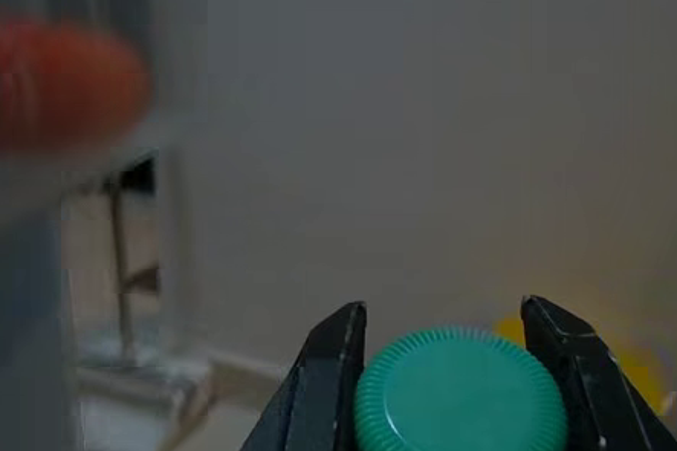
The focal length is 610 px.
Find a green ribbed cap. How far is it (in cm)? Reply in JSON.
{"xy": [459, 408], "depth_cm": 7.5}
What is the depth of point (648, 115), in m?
0.81
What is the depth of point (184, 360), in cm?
102.3
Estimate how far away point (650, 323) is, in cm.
87.5
